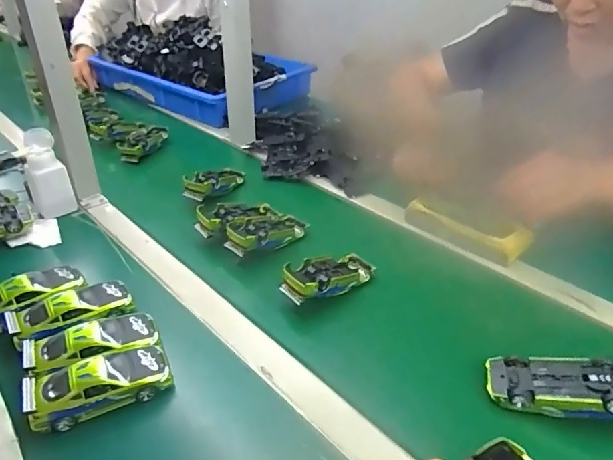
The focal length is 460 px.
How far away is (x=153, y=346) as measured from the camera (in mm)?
484

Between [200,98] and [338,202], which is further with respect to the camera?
[200,98]

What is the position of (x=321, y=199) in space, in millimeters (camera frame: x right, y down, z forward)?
(26, -54, 821)

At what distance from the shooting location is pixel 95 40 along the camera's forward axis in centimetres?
137.9

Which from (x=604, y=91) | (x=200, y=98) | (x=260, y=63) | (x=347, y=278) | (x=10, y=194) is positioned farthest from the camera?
(x=260, y=63)

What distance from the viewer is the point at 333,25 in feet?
6.063

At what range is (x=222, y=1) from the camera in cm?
82.0

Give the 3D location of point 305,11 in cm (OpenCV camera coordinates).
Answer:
(-0.4, -84.6, 180.3)

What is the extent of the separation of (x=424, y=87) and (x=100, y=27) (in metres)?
1.036

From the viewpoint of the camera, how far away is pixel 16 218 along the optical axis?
25.86 inches

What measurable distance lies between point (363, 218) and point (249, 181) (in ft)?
0.749

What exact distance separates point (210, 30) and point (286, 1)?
76.1 cm

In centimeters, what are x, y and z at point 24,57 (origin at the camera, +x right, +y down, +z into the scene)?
(-112.1, -68.4, 178.6)

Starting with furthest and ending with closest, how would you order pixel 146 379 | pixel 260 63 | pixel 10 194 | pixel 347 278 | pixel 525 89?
pixel 260 63, pixel 525 89, pixel 10 194, pixel 347 278, pixel 146 379

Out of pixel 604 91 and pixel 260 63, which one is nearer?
pixel 604 91

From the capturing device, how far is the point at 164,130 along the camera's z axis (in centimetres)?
97.8

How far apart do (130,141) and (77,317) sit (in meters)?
0.516

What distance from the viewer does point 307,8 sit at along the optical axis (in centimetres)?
180.9

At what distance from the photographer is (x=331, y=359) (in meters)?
0.573

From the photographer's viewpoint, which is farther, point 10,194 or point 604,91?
point 604,91

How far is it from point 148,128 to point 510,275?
2.551 feet

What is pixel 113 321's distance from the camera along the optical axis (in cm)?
50.6

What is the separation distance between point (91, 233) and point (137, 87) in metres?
0.616
